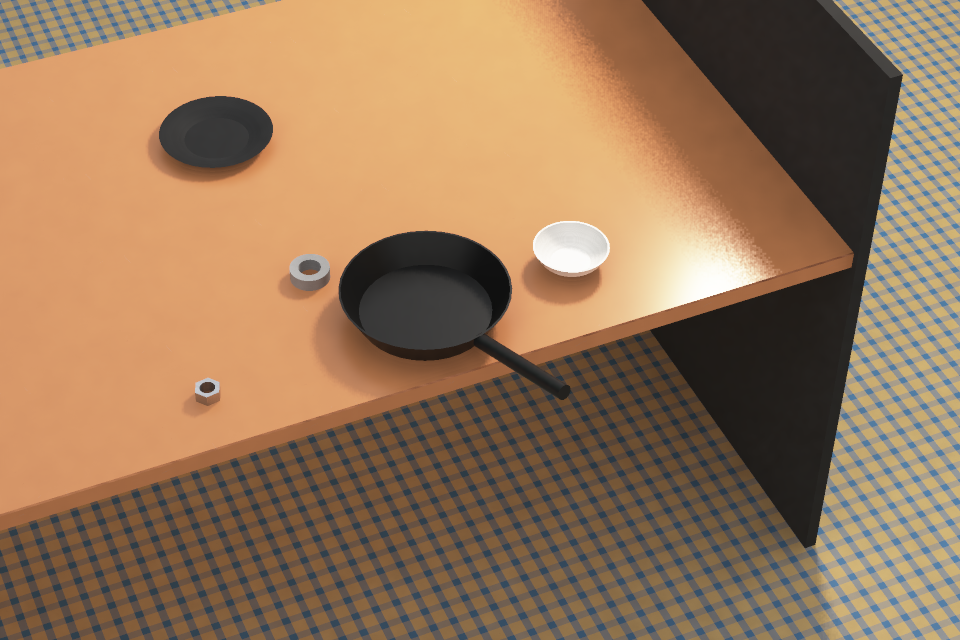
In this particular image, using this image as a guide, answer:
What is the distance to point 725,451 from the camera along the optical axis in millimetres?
3623

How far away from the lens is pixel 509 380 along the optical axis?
3.74m

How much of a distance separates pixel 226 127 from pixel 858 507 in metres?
1.24

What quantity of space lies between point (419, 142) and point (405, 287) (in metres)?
0.33

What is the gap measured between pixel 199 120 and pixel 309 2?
35.1 centimetres

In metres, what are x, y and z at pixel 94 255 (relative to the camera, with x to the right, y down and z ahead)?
(-0.552, -0.092, 3.004)

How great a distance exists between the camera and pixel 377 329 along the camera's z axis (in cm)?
289.5

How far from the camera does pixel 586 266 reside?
2.99 meters

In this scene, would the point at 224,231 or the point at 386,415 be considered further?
the point at 386,415

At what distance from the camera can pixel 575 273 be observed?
2.94 m

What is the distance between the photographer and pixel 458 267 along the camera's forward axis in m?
2.98

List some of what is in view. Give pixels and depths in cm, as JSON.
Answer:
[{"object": "pan", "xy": [434, 300], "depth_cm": 293.8}, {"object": "nut", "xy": [207, 386], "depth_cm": 280.8}]

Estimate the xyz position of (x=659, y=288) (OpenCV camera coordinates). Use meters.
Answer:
(0.254, -0.045, 2.965)

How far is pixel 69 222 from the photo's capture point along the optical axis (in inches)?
120.28

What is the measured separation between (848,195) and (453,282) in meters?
0.58

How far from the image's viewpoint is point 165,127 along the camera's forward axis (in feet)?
10.46

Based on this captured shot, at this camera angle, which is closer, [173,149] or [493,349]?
[493,349]
